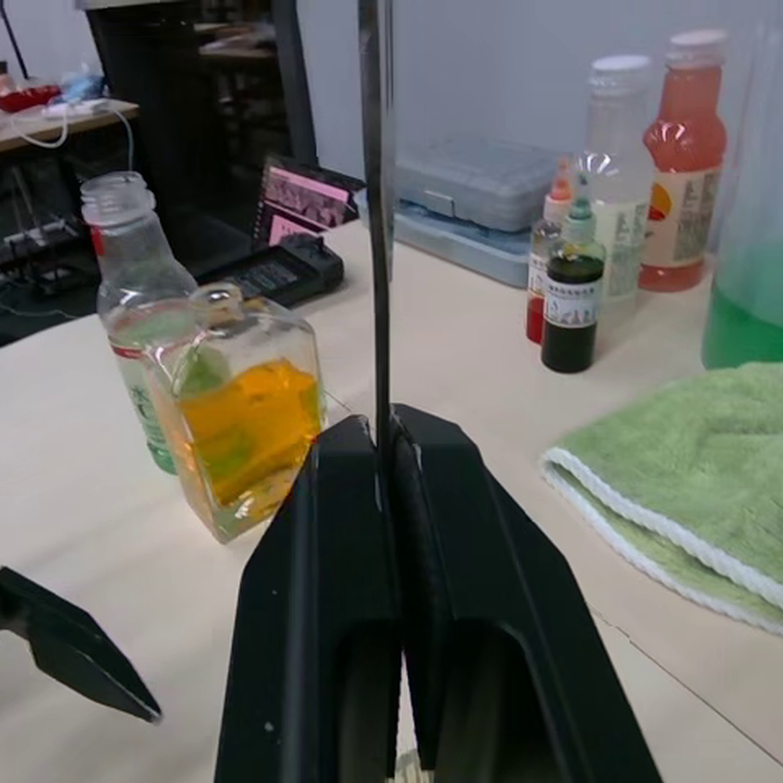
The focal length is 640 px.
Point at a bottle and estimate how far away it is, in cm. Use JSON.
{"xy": [684, 139], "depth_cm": 49.3}
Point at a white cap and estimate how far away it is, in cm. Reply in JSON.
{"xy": [698, 48], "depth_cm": 46.6}
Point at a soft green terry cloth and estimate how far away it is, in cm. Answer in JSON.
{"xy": [710, 482], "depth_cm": 34.2}
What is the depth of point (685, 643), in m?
0.30
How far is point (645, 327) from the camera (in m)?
0.53
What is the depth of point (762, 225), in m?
0.39
